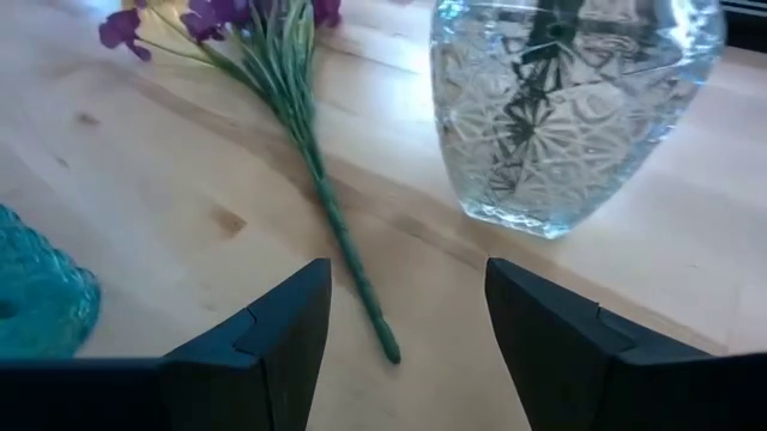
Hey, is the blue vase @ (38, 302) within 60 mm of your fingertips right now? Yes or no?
no

